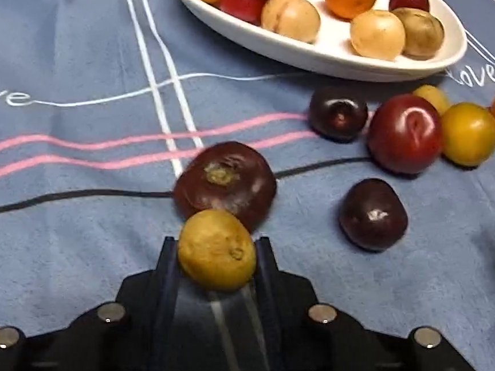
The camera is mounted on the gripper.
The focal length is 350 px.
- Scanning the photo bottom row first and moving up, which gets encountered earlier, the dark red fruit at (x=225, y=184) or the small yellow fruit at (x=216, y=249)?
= the small yellow fruit
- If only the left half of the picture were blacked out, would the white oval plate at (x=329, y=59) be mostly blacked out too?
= no
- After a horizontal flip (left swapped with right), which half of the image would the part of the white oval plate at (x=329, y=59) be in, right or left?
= left
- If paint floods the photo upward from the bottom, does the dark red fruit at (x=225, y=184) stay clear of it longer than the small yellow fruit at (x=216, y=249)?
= yes
